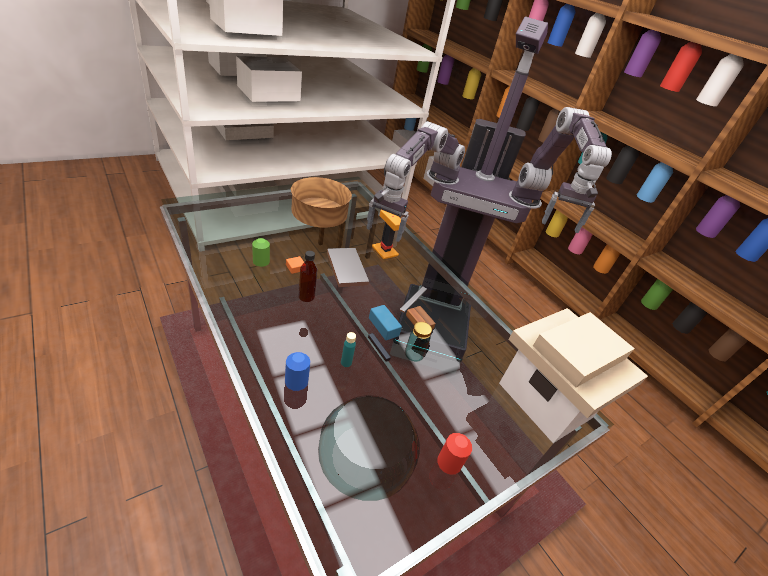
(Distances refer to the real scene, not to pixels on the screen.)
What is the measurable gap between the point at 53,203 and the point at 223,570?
9.113 ft

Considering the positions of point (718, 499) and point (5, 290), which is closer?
point (718, 499)

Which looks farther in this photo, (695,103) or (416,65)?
(416,65)

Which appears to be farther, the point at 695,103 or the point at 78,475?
the point at 695,103

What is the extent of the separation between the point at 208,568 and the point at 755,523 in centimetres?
253.6

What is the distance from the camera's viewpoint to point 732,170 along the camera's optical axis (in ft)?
7.466

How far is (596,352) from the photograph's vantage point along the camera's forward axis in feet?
3.907

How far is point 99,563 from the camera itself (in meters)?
1.526

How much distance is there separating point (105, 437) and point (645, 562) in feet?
7.935

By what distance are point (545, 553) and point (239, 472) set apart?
1352 mm

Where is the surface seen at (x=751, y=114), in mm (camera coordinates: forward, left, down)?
(2054, -1766, -834)

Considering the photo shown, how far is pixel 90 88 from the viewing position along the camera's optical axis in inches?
127.67

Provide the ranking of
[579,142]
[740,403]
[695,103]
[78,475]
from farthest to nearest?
1. [740,403]
2. [695,103]
3. [78,475]
4. [579,142]

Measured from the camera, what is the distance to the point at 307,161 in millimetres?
3066

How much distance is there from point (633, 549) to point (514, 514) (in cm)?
55.1

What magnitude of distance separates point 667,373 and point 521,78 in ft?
6.692

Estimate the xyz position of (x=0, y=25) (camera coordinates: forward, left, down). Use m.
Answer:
(2.787, 2.500, -1.711)

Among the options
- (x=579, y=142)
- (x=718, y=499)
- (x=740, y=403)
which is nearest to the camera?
(x=579, y=142)

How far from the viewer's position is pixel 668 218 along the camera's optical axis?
2.361 m

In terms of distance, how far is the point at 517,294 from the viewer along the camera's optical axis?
10.411 ft

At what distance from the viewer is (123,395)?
2021mm

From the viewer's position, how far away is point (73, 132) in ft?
11.028

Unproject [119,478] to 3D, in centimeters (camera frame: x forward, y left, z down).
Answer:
(174.7, 108.1, 77.8)
